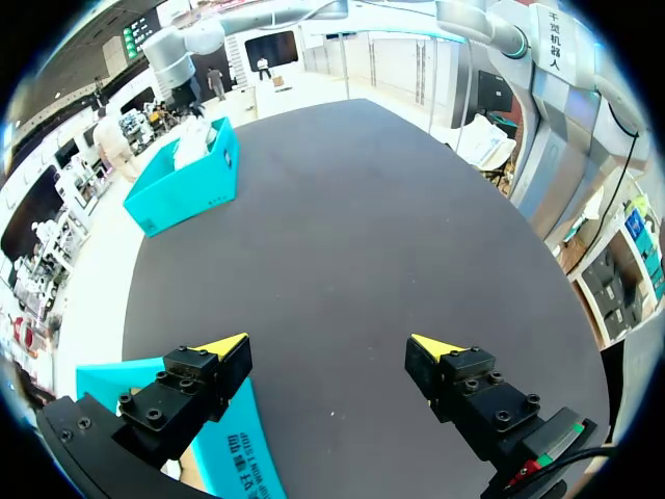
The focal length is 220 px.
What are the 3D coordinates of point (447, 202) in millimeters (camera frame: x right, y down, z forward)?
(252, -113, 419)

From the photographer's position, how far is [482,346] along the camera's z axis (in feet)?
0.802

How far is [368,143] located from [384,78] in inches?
173.62

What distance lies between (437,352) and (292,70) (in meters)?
7.729

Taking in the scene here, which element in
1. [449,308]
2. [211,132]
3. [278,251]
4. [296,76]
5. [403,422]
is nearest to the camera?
[403,422]

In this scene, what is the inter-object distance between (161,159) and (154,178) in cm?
11.7

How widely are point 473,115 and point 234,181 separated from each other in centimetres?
194.8

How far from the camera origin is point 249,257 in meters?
0.386

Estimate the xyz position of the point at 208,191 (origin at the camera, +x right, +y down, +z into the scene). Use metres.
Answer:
(-0.293, -0.150, 0.453)

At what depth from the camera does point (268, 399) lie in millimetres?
240

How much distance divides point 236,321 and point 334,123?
743mm

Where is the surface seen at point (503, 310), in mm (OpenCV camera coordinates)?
(282, 91, 269)

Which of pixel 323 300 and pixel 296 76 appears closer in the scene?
pixel 323 300

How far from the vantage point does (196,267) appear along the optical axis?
15.22 inches

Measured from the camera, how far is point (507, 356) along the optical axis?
22.5 centimetres

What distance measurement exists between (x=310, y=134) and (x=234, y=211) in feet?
1.320

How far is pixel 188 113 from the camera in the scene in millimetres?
457

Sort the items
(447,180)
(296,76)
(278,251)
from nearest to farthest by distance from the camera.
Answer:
(278,251), (447,180), (296,76)

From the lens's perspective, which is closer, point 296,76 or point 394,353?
point 394,353

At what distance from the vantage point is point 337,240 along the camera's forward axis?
1.266ft

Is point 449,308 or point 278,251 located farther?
point 278,251

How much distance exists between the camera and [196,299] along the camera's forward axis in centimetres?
34.2

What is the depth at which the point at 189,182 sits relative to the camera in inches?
16.27
